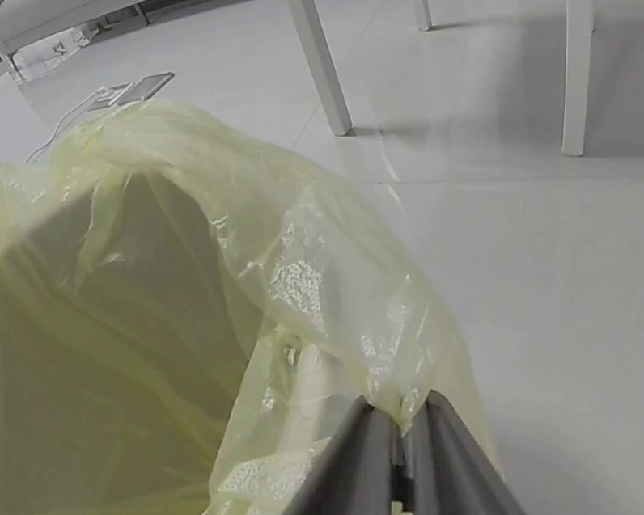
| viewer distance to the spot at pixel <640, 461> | 0.236 m |
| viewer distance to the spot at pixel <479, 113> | 0.530 m |
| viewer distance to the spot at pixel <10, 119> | 1.398 m |
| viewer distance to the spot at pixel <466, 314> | 0.364 m |
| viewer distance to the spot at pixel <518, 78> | 0.555 m |
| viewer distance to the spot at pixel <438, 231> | 0.431 m |
